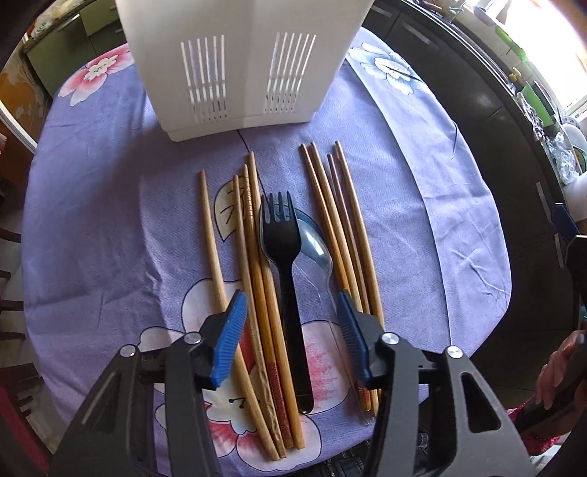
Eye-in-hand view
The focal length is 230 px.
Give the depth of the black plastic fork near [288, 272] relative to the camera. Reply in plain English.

The depth of the black plastic fork near [288, 272] is 0.151 metres.

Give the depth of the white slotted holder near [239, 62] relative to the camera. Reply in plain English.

The depth of the white slotted holder near [239, 62] is 0.102 metres.

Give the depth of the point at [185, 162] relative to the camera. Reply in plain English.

The depth of the point at [185, 162] is 0.158 metres.

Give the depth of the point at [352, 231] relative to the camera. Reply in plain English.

The depth of the point at [352, 231] is 0.171 metres.

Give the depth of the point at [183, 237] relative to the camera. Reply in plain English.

The depth of the point at [183, 237] is 0.147 metres.

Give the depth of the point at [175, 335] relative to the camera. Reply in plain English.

The depth of the point at [175, 335] is 0.130 metres.

